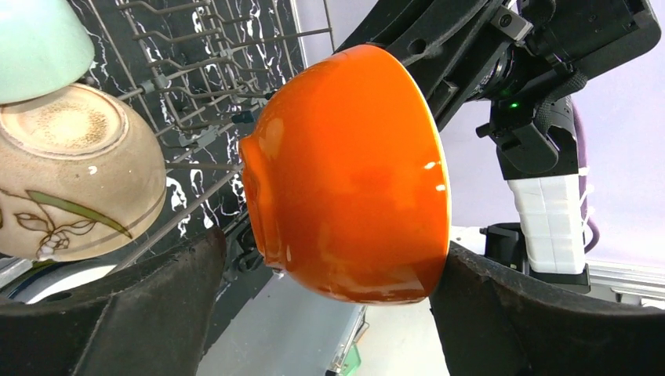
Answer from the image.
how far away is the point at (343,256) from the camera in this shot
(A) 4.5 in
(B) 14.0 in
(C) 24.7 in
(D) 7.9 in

A

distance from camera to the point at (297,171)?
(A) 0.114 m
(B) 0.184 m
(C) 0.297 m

A

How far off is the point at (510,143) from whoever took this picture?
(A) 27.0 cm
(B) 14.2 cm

A

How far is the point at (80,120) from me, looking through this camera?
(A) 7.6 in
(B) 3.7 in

A

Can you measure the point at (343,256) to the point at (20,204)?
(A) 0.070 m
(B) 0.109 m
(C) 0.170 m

C

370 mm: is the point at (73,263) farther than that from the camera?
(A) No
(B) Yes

A

